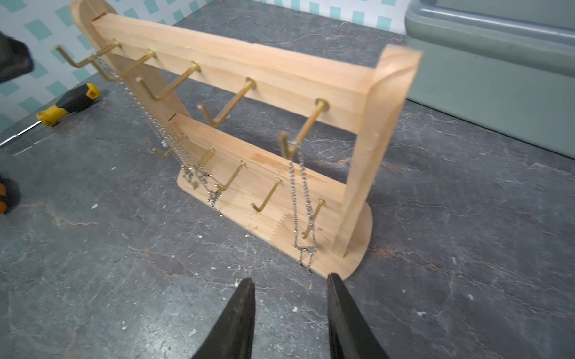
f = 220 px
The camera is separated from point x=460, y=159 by 26 cm.
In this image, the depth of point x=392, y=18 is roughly 44 cm.
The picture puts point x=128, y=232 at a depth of 28 cm.
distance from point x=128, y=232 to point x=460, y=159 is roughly 42 cm
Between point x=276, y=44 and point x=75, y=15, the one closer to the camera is point x=75, y=15.
